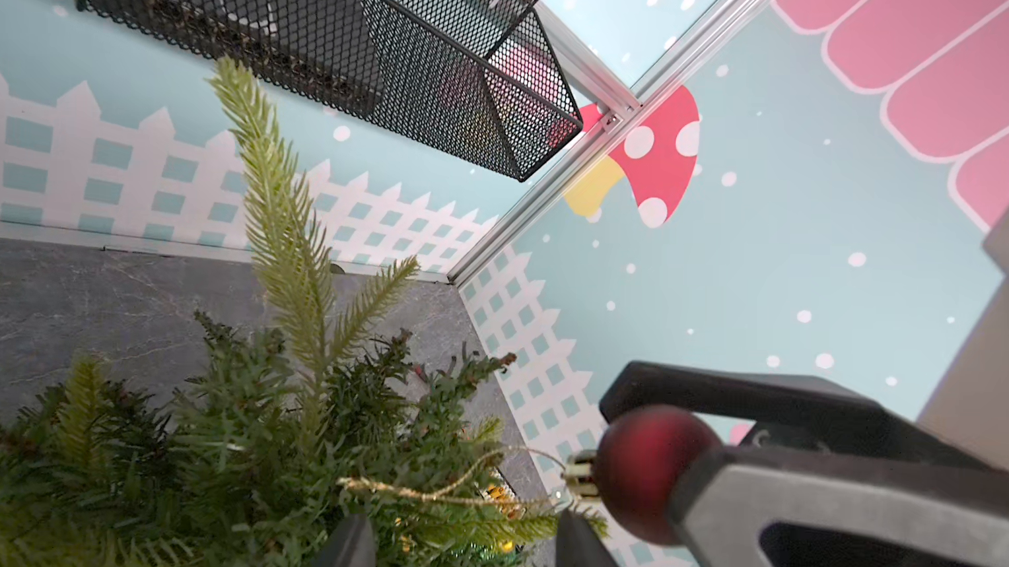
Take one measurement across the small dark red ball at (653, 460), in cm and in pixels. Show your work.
True span ~ 2.6 cm
Edges: (625, 529), (675, 407)
Span in pixels = sqrt((675 - 625)**2 + (529 - 407)**2) = 132 px
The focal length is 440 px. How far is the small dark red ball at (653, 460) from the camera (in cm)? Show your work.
Depth = focal length * true span / span in pixels = 440 * 2.6 / 132 = 8.7 cm
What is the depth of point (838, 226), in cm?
53.7
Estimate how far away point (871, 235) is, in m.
0.518
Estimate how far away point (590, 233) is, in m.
0.746
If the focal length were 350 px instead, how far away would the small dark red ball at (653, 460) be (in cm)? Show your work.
Depth = focal length * true span / span in pixels = 350 * 2.6 / 132 = 6.9 cm
